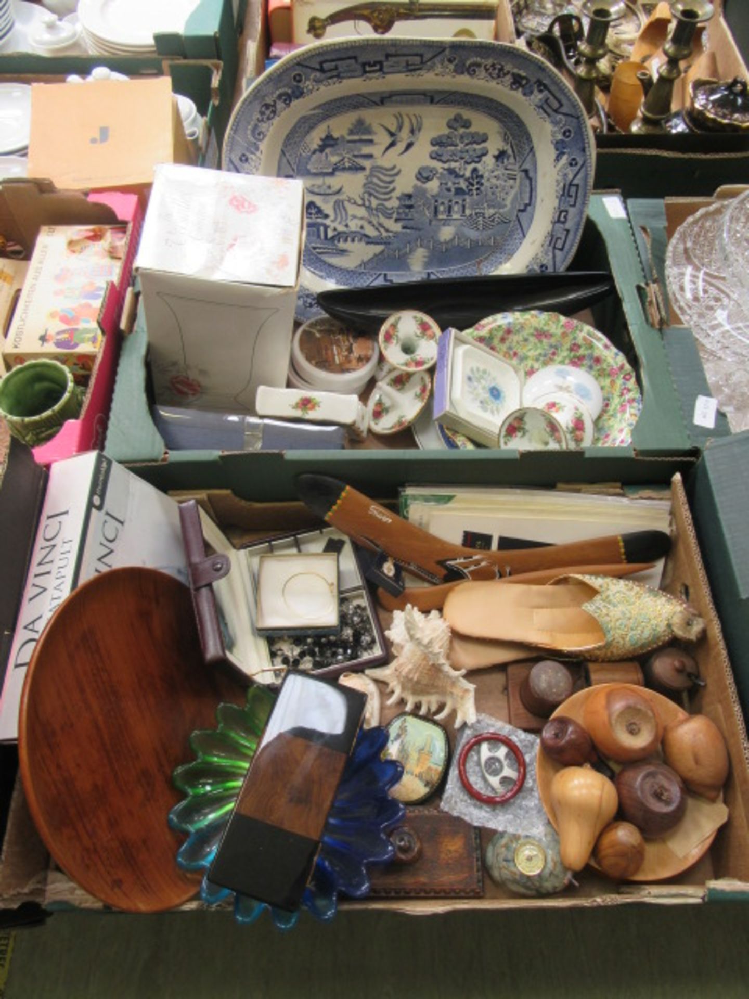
### Let's figure out how wide the wooden dark oval dish located at [117, 733] is. In cm, please.
Approx. 17.6 cm.

### Would you mind estimating how wide the white gift box located at [220, 284] is? In cm, please.
Approx. 14.8 cm.

### Actual length of the blue and white willow pattern platter located at [421, 158], please. In cm, please.
Approx. 39.1 cm.

### Say which is nearer to the lens: the blue and white willow pattern platter located at [421, 158] or the white gift box located at [220, 284].
The white gift box.

### Length of the white gift box located at [220, 284] (longest side)? In cm, please.
Approx. 22.6 cm.

